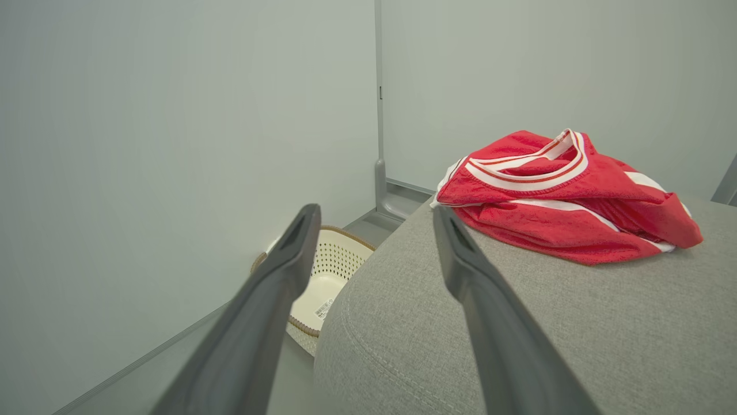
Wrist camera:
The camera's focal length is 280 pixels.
Distance from camera: which is greater, the garment at (565,199) or the spot at (310,67)? Reply in plain English. The spot at (310,67) sits farther back.
distance from camera to the spot at (411,143)? Round it. Reply in plain English. Depth: 1.02 m.
Verify: the spot at (417,26) has smaller depth from the camera than the spot at (542,198). No.
Which has the larger distance to the camera, the spot at (529,124) or the spot at (270,61)? Reply in plain English. The more distant is the spot at (529,124).
So how far is the spot at (270,61) from the garment at (565,199)? Round it. Reply in plain English. roughly 0.55 m
i need the depth for the spot at (364,106)
Round it. Reply in plain English. 0.77 m from the camera.
